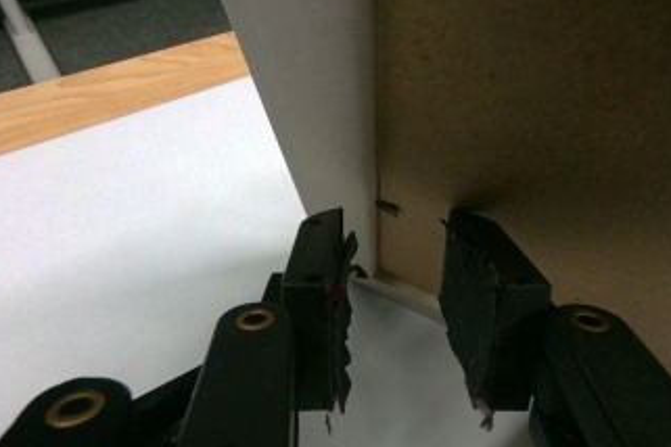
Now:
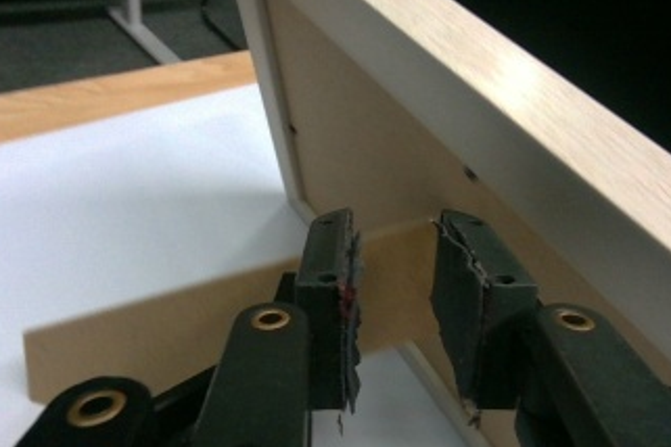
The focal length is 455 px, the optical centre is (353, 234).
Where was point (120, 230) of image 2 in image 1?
[264, 219]
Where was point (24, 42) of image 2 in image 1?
[162, 11]
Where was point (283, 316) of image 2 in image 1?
on the gripper
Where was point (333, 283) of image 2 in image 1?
on the gripper
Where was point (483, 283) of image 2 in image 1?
on the gripper
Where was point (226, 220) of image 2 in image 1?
hidden
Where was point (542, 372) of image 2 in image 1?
on the gripper
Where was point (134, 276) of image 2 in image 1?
hidden
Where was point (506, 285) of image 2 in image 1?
on the gripper
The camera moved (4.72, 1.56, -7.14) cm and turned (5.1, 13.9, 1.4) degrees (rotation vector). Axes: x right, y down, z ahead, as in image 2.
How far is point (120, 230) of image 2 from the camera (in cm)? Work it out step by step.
In image 1: (264, 219)
Lens distortion: small
Without the rotation = (264, 219) rotated by (-5.1, -13.9, -1.4) degrees = (141, 264)
Parallax in y = 264 - 230 = 34 px
Pixels from centre = 264 - 234 = 30 px
Depth = (focal length * move down - pixels from centre * move ahead) / parallax = (455 * 1.56 - 30 * (-7.14)) / 34 = (709.8 - (-214.2)) / 34 = 924 / 34 = 27.2 cm
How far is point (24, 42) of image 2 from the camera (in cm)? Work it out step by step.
In image 1: (162, 11)
Lens distortion: small
Without the rotation = (162, 11) rotated by (-5.1, -13.9, -1.4) degrees = (20, 38)
Parallax in x = 20 - 24 = -4 px, too small to triangulate
Depth by eye ~ 139.8 cm
